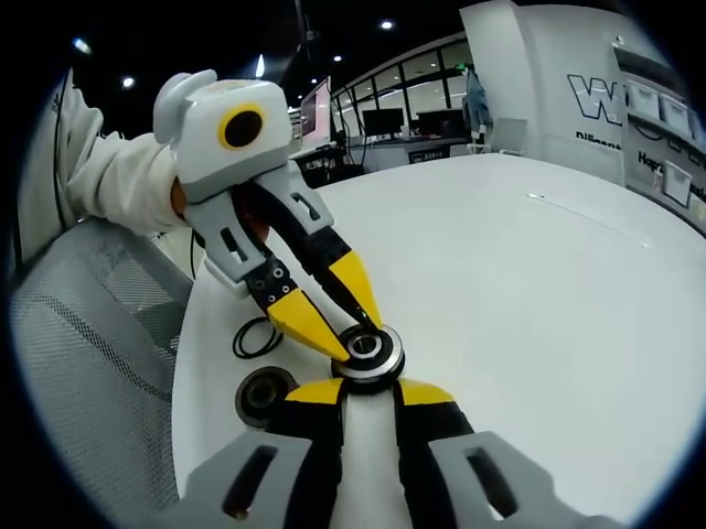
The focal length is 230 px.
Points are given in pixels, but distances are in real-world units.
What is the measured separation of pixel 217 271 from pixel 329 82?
0.75 metres

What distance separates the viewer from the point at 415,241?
258 millimetres

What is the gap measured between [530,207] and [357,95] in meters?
5.59

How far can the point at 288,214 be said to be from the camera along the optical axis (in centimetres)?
13.6

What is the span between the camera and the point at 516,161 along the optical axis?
26.46 inches

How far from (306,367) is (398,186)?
0.44 meters

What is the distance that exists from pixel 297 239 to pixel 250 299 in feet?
0.40

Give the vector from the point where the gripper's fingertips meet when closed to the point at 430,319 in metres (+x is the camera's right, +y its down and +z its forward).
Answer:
(0.044, -0.027, 0.034)

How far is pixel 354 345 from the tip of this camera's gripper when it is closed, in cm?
2.2

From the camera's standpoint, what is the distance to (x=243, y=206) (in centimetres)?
14.5

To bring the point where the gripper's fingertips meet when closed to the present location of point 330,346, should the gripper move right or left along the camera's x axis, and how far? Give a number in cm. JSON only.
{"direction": "left", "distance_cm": 2.1}

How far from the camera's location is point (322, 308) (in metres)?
0.19

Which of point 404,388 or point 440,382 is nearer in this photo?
point 404,388

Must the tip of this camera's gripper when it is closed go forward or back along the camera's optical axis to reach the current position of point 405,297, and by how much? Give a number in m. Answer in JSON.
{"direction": "forward", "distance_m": 0.059}

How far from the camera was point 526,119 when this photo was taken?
1.44 metres

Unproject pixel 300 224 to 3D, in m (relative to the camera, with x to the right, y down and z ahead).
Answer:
(-0.038, -0.028, 0.135)

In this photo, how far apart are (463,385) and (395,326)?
0.212ft

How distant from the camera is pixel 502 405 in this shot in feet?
0.31

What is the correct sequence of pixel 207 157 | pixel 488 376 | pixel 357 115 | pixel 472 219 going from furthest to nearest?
pixel 357 115 → pixel 472 219 → pixel 488 376 → pixel 207 157

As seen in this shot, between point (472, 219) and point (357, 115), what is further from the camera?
point (357, 115)

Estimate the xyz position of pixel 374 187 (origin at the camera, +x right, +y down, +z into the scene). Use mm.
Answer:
(24, -189, 509)

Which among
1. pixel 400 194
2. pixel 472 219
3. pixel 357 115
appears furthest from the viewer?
pixel 357 115

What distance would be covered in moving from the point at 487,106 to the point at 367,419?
2627 millimetres

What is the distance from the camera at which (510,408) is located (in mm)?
90

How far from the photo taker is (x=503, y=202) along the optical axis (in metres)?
0.33

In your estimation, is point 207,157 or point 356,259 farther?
point 356,259

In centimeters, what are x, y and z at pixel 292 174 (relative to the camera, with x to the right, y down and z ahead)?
(-4.9, -6.6, 14.6)
